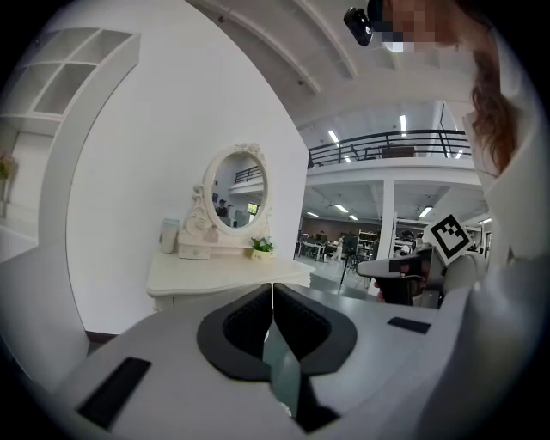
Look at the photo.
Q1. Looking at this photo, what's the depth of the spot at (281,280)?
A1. About 0.672 meters

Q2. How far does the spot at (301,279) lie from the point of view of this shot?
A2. About 0.813 meters

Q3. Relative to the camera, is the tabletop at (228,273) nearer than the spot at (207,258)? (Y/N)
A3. Y

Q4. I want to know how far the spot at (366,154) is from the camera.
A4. About 2.668 meters

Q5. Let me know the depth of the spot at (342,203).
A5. About 4.504 meters

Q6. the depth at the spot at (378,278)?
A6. About 0.166 meters

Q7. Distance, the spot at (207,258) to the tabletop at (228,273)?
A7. About 0.197 meters

